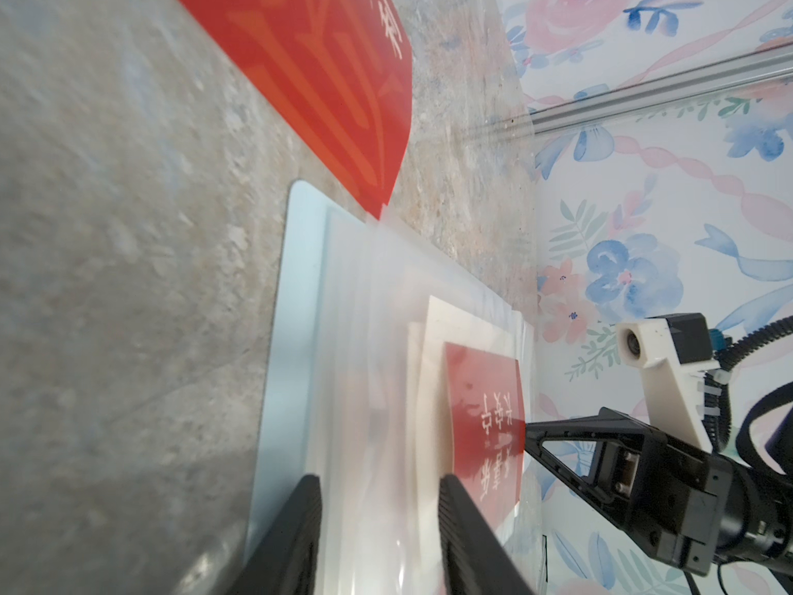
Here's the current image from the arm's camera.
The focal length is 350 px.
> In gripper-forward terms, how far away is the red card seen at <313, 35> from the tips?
about 5.8 cm
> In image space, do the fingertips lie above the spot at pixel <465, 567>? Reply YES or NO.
YES
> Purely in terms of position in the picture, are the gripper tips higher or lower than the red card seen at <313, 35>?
lower
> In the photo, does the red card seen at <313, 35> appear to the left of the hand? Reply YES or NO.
YES
